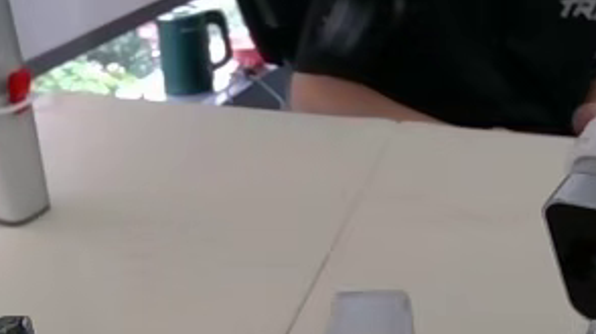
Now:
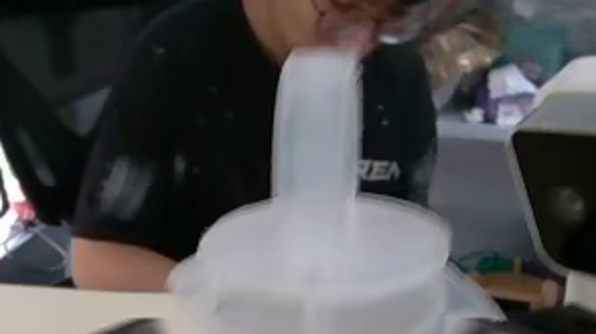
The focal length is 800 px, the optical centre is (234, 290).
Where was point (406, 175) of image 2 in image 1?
out of view
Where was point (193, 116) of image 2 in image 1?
out of view
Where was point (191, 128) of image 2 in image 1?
out of view
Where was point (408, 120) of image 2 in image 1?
out of view
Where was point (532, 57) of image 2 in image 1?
out of view
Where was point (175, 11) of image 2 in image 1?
out of view
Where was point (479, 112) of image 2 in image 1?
out of view
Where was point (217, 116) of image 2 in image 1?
out of view
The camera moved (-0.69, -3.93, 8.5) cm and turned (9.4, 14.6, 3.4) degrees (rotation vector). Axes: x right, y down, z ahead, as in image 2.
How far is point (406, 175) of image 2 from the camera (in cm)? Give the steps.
Match in image 1: out of view, so can't triangulate
Depth by eye: about 97.4 cm
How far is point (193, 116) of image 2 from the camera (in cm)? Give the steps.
Match in image 1: out of view, so can't triangulate
Depth by eye: about 88.1 cm
